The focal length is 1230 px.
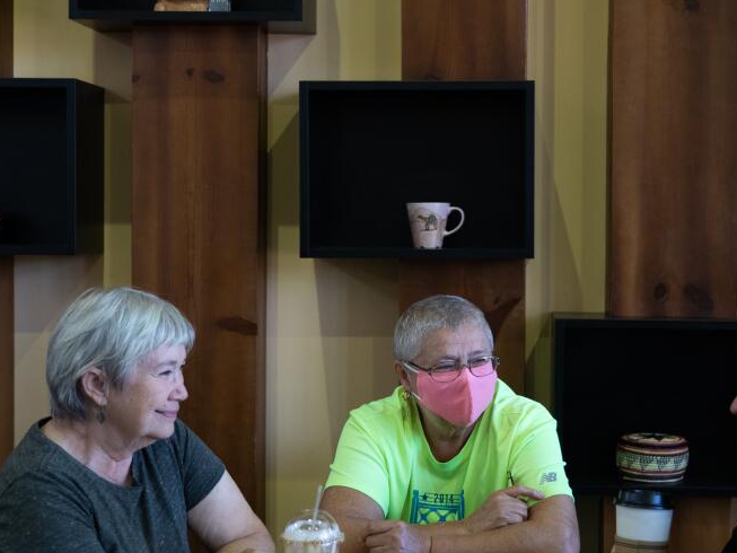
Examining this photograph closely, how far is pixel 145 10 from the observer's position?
322cm

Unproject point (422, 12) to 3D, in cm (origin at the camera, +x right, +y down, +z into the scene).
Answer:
(14, -68, 314)

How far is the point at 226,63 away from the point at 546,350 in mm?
1116

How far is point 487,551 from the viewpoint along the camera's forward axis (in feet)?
7.37

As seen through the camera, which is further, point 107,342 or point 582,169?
point 582,169

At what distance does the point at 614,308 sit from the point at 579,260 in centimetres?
18

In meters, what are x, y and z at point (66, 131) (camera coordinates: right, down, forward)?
(-0.78, -0.38, 3.23)

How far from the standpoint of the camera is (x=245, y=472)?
10.5 ft

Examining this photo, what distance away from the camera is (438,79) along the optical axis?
3133mm

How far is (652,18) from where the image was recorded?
3072mm

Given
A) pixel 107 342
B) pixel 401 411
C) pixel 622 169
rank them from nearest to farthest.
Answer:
pixel 107 342
pixel 401 411
pixel 622 169

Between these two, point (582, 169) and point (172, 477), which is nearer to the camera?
point (172, 477)

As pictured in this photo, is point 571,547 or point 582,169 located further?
point 582,169

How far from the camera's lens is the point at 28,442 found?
209cm

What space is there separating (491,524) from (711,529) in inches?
41.4

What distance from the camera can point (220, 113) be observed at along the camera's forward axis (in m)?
3.18

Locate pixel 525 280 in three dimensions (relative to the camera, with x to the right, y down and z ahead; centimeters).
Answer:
(41, 1, 317)

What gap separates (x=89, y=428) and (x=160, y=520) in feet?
0.72

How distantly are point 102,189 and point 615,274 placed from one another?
1.38 meters

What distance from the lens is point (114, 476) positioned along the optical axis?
215 centimetres

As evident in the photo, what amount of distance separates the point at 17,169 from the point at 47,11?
43cm

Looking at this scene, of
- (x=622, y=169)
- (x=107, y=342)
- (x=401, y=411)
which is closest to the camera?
(x=107, y=342)

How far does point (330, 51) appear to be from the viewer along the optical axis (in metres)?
3.26
